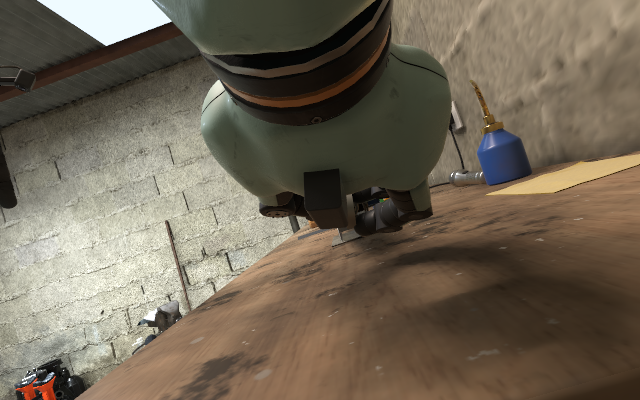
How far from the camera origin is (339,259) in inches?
14.65

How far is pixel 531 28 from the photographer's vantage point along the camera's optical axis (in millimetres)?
582

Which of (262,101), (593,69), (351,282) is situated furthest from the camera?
(593,69)

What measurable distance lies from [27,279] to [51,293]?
25.7cm

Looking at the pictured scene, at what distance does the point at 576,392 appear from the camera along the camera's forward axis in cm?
8.5

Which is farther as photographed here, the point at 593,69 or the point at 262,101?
the point at 593,69

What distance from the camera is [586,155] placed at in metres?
0.554

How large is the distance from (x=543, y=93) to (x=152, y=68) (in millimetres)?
2956

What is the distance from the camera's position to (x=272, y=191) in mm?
160

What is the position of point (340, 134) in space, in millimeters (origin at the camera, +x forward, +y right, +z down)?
(111, 7, -23)

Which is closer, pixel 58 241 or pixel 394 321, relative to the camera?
pixel 394 321

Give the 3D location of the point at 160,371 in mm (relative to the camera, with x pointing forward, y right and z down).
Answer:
(197, -98, 106)

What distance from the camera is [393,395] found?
10.4cm

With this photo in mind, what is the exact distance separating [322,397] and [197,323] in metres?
0.210

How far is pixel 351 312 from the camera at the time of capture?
19.1 cm

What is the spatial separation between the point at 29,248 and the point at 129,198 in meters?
1.030

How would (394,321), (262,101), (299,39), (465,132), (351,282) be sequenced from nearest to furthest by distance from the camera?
1. (299,39)
2. (262,101)
3. (394,321)
4. (351,282)
5. (465,132)

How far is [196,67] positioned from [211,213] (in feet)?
4.155

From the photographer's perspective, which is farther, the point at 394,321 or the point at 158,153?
the point at 158,153

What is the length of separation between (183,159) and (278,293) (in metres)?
2.750

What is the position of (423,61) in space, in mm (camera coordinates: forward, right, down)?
(124, 40, -54)

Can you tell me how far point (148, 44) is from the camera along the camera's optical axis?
2.306 m

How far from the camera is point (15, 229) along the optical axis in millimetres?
2863
